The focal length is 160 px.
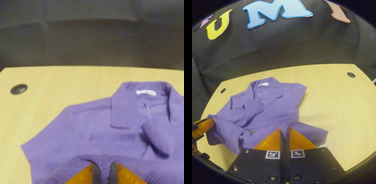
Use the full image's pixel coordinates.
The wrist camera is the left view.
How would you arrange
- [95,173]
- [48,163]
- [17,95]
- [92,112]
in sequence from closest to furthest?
[95,173] → [48,163] → [92,112] → [17,95]

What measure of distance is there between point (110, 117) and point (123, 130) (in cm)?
4.9

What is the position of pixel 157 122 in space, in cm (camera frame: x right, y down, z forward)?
(12.1, 6.4, 27.3)

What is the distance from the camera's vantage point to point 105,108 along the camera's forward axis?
35.8 centimetres

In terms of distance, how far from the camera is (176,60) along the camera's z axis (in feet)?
1.68

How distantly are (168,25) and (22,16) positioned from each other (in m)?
0.51

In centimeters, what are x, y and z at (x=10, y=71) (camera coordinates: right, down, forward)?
(-32.9, -9.7, 58.2)

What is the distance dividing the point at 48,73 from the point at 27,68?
0.12 meters

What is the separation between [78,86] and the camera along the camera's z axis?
18.64 inches

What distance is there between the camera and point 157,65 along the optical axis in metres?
0.54

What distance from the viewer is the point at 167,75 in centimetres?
51.4

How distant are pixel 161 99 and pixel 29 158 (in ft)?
1.09

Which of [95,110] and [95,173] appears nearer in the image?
[95,173]

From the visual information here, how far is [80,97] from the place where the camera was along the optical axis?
42.9 cm

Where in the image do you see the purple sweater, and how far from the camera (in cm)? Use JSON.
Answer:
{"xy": [134, 135], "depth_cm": 27.6}

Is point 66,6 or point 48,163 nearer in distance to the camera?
point 48,163

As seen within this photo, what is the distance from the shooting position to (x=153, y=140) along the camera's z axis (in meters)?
0.24

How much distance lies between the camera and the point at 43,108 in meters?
0.39
